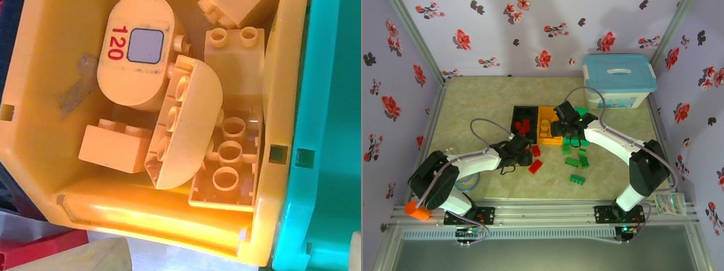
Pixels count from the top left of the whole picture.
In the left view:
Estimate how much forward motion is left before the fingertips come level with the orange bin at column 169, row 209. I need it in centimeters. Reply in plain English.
About 6 centimeters along the axis.
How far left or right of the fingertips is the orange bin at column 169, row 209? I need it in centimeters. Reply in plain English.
It comes to 3 centimeters left.
